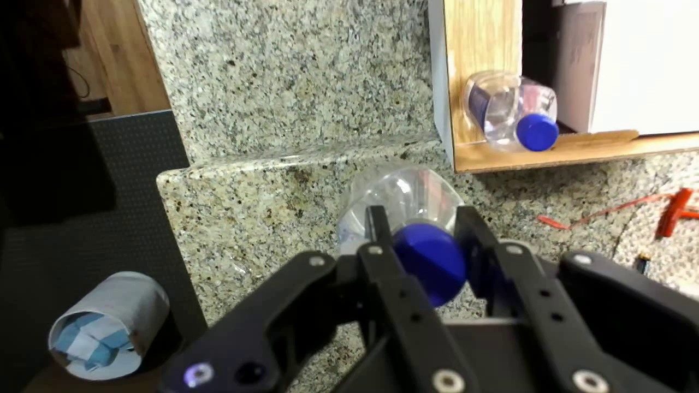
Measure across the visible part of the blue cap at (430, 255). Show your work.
Actual size ≈ 3.1 cm
Edges: (407, 225), (458, 293)
Apparent size = √((458 - 407)² + (293 - 225)²) = 85 px
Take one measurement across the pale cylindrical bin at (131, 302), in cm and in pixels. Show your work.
Actual size ≈ 35.4 cm
Edges: (85, 296), (141, 364)
Apparent size = √((141 - 85)² + (364 - 296)²) = 88 px
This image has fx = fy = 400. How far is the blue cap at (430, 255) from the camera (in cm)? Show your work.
Distance = focal length · actual size / apparent size = 400 · 3.1 / 85 = 14.6 cm
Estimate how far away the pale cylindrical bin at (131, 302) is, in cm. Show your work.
Distance = focal length · actual size / apparent size = 400 · 35.4 / 88 = 160.9 cm
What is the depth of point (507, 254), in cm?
12.7
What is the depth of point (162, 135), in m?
1.55
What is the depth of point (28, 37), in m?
1.46
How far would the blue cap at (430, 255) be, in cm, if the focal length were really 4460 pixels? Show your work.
Distance = focal length · actual size / apparent size = 4460 · 3.1 / 85 = 162.7 cm
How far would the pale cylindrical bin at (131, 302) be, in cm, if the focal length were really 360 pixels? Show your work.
Distance = focal length · actual size / apparent size = 360 · 35.4 / 88 = 144.8 cm
